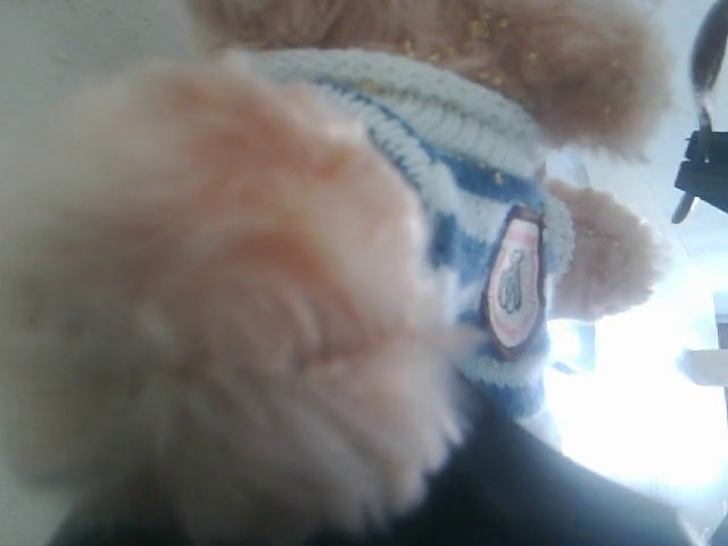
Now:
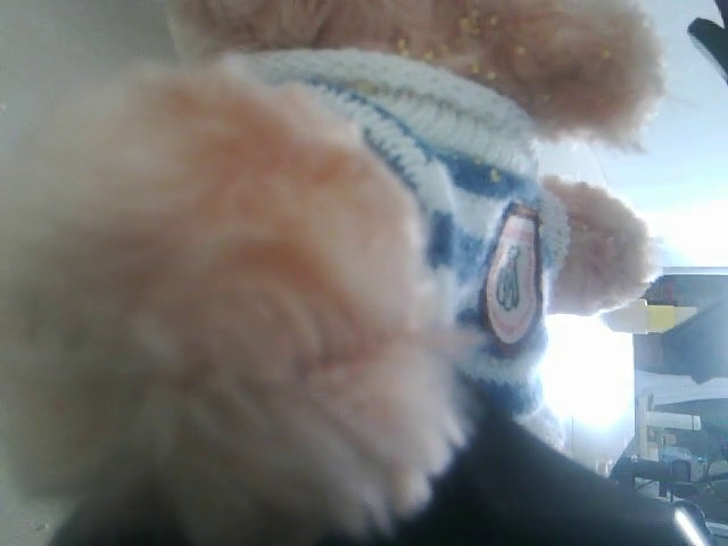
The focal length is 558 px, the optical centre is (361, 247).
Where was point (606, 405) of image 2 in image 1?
[699, 465]
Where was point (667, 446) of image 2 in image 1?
out of view
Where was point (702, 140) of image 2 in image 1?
out of view
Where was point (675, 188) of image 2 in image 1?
out of view
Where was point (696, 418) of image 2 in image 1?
out of view
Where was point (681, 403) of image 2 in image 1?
out of view
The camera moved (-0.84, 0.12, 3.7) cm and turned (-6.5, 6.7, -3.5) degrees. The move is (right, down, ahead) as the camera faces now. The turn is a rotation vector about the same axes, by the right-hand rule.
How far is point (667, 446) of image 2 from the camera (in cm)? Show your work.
In image 1: out of view, so can't triangulate
Depth ≈ 231.5 cm
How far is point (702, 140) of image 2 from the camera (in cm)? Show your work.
In image 1: out of view, so can't triangulate
Depth ≈ 116.7 cm
